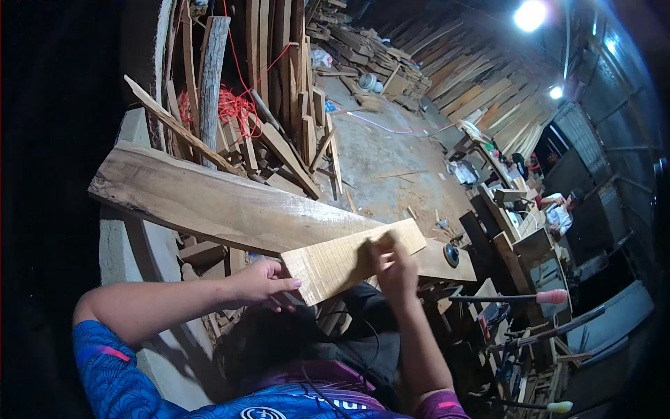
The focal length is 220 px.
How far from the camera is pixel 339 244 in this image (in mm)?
446

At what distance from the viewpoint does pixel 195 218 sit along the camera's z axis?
0.307 metres

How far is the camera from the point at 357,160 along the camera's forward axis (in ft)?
6.110

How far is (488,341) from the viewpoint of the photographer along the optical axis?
0.502m

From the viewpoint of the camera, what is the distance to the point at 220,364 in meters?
0.671

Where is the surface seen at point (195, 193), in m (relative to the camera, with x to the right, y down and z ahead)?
(-0.267, -0.036, 0.329)

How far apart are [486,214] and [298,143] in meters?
1.256

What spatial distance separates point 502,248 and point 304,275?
87.2cm

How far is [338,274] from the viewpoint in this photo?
397 millimetres

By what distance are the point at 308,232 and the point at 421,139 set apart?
9.342 feet

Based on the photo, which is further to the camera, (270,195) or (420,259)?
(420,259)

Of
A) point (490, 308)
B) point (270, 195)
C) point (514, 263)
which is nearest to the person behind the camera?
point (270, 195)

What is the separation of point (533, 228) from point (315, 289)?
1.382 metres

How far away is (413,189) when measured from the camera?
2.030 meters

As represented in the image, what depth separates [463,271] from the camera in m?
0.702

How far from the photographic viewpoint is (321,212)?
48.0cm

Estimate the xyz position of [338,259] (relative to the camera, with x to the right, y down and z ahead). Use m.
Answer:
(-0.004, 0.091, 0.420)

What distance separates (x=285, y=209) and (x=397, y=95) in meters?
3.347

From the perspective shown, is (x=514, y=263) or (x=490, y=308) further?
(x=514, y=263)

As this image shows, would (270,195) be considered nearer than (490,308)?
Yes

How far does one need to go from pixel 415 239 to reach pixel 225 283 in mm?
516

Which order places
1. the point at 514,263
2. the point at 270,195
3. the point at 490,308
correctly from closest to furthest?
1. the point at 270,195
2. the point at 490,308
3. the point at 514,263

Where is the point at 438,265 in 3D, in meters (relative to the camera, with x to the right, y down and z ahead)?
(0.315, 0.171, 0.631)
